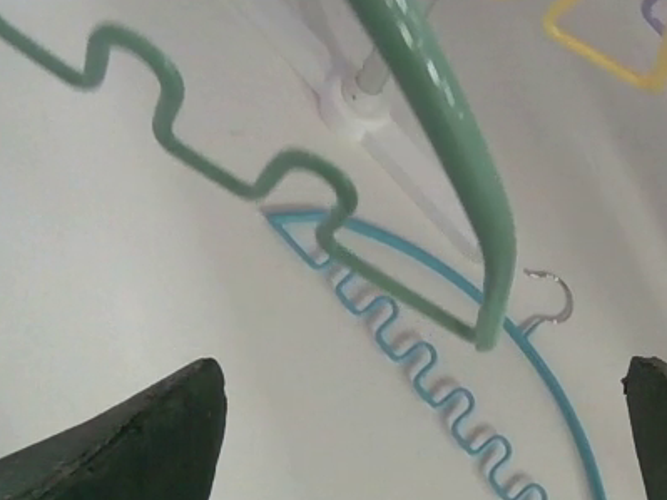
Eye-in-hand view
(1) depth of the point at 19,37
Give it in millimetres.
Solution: 569 mm
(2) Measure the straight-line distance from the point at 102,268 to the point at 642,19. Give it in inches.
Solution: 27.6 in
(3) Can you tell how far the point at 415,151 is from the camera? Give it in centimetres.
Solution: 63.7 cm
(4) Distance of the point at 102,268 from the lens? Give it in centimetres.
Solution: 52.6 cm
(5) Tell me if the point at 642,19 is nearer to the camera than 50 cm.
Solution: no
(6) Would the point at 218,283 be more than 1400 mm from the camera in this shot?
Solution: no
